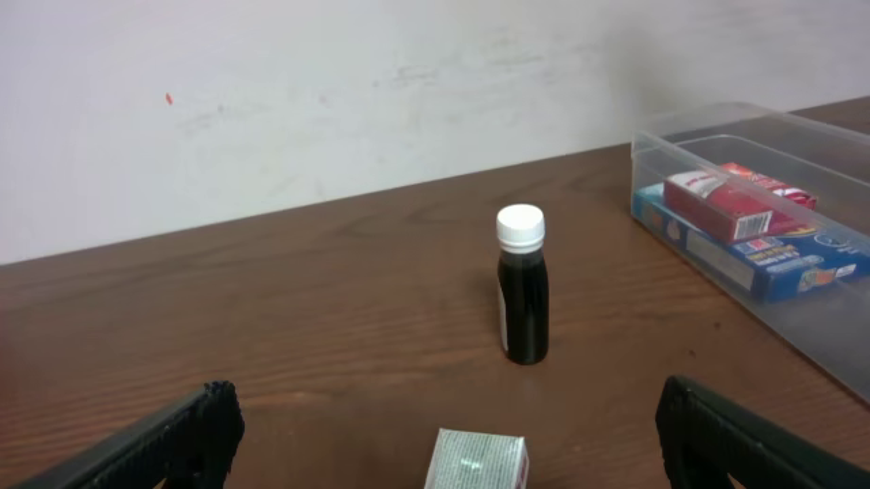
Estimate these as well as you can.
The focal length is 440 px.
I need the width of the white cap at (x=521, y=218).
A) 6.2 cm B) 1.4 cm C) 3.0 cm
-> C) 3.0 cm
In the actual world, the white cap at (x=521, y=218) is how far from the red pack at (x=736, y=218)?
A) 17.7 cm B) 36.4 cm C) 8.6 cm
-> A) 17.7 cm
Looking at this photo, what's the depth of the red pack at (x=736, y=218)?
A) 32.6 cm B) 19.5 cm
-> A) 32.6 cm
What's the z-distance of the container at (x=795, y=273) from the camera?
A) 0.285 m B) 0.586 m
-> A) 0.285 m
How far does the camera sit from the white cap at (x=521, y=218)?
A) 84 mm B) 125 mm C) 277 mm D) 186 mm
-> C) 277 mm
